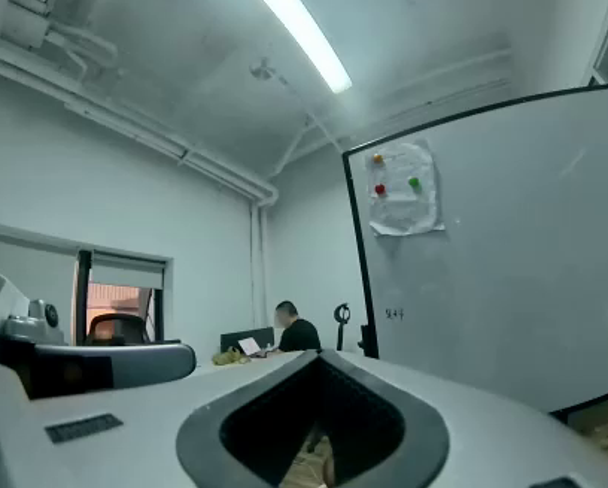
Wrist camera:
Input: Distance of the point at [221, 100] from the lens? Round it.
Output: 2.3 m
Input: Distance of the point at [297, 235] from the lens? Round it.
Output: 3.0 m
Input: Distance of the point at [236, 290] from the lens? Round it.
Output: 2.7 m
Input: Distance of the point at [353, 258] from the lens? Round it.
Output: 2.6 m
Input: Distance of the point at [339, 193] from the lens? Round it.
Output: 2.8 m
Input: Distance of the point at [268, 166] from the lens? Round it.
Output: 3.1 m
